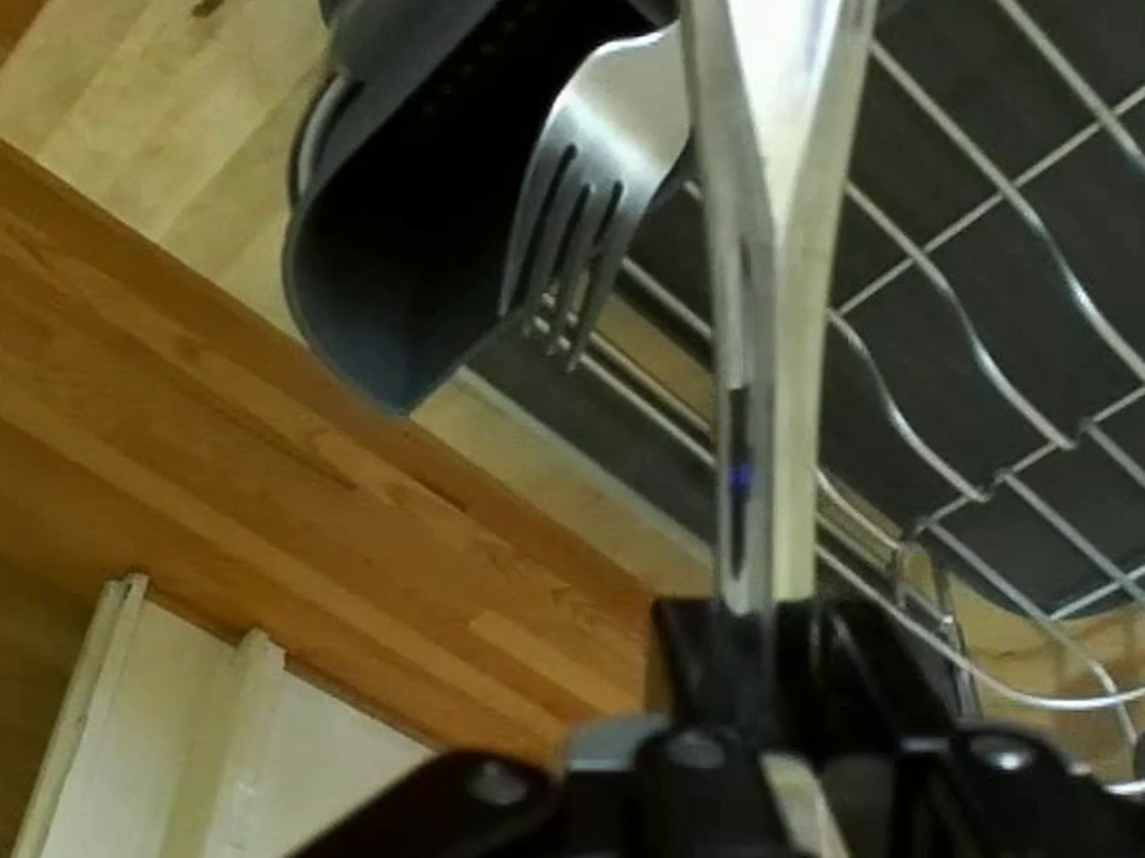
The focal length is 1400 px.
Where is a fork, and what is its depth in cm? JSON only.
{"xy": [619, 119], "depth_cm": 25.9}
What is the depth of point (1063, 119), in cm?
37.3
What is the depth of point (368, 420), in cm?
176.7
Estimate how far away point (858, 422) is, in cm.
45.0
